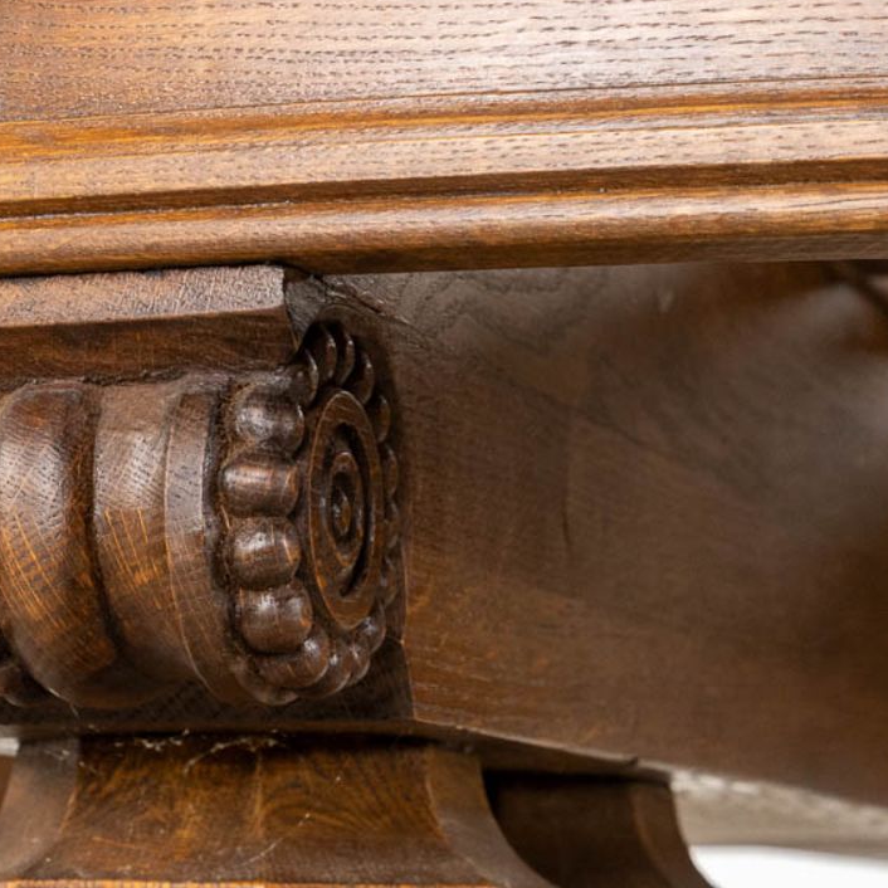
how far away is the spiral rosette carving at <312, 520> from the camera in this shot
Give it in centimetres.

about 121.1 cm

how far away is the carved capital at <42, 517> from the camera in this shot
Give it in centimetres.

about 121.1 cm

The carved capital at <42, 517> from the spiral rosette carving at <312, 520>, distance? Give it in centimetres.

about 6.7 cm

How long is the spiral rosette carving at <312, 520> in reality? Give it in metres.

about 0.093 m

